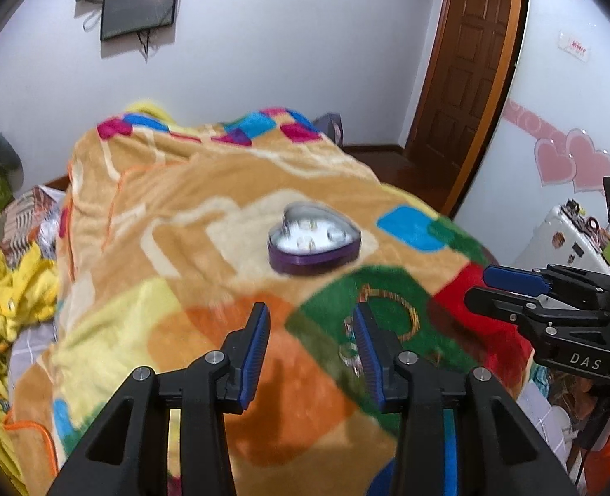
Operator: Depth reading at the point at column 333, row 230 in mm? Roughly is fine.
Robot: Around 297 mm
Operator: Tell me the distance between the camera and the point at column 212, row 76. (Unit: mm) Roughly is fine.
Robot: Around 1102 mm
Operator: How far off is the point at column 213, row 133 from whoever took this picture in mm? Roughly is fine.
Robot: Around 731 mm
Operator: Out of the point at column 432, row 341 and the point at column 228, row 358, which is closer in?
Robot: The point at column 228, row 358
Operator: I want to know how far the point at column 243, row 205 is from the point at column 228, row 358. (Unit: mm) Roughly is fine.
Robot: Around 284 mm
